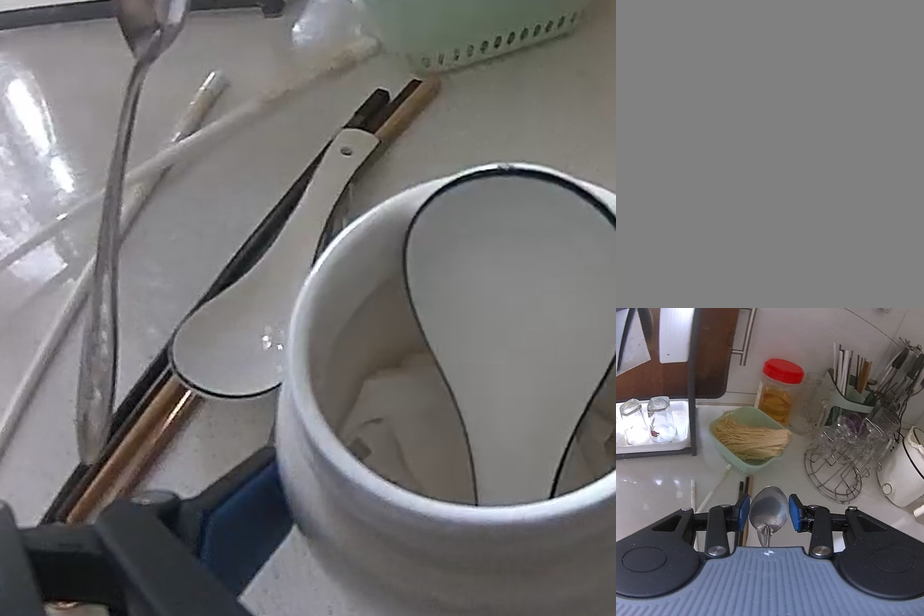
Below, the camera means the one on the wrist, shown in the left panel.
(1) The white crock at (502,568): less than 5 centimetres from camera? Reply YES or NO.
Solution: NO
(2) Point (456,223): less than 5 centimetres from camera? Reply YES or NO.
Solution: NO
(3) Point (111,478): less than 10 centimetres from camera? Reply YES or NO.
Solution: NO
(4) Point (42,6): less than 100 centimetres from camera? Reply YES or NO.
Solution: YES
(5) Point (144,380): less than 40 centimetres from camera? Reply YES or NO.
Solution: YES
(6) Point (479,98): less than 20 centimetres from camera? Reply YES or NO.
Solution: NO
